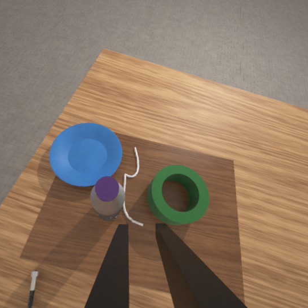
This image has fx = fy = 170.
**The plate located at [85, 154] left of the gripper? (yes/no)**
yes

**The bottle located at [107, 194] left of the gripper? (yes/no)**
yes

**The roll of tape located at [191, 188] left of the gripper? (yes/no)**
no

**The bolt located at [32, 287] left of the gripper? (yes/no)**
yes

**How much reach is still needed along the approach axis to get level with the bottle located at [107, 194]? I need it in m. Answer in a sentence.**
The forward offset of the bottle located at [107, 194] from the gripper's fingertips along the gripper's pointing direction is 0.080 m.

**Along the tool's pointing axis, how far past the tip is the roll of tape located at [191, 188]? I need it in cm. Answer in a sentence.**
Moving straight along its axis, the tool tip reaches the level of the roll of tape located at [191, 188] after 23.2 cm.

